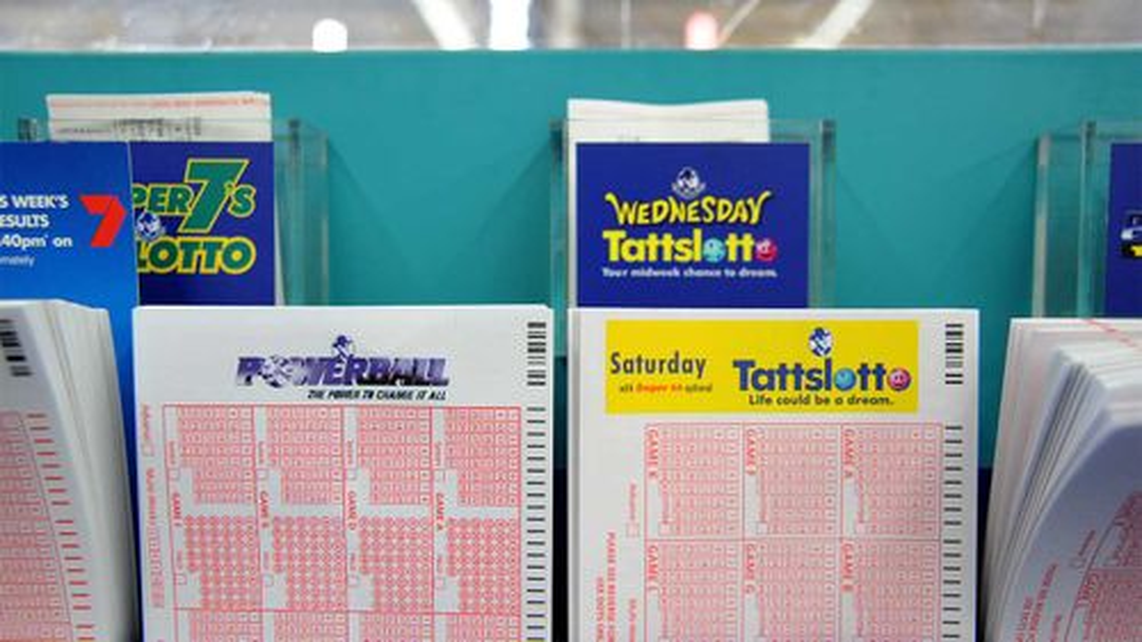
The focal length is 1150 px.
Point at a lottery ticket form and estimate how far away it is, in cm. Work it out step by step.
Location: (775, 474)
Opposite edges: (574, 474), (971, 474)
Size in the image = 971 − 574 = 397 px
Actual size ≈ 9.1 cm
Depth = focal length × actual size / size in the image = 1150 × 9.1 / 397 = 26.4 cm
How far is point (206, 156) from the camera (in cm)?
28.4
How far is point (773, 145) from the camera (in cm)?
28.2
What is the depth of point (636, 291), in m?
0.283
